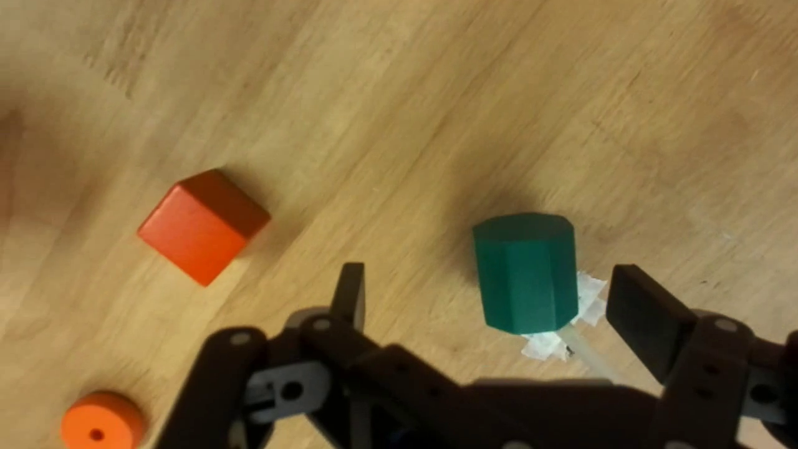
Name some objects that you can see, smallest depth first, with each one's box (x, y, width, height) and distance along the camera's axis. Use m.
green hexagonal block: [473, 213, 105, 121], 0.165 m
red block: [138, 170, 132, 116], 0.168 m
orange wooden wheel: [60, 392, 85, 57], 0.221 m

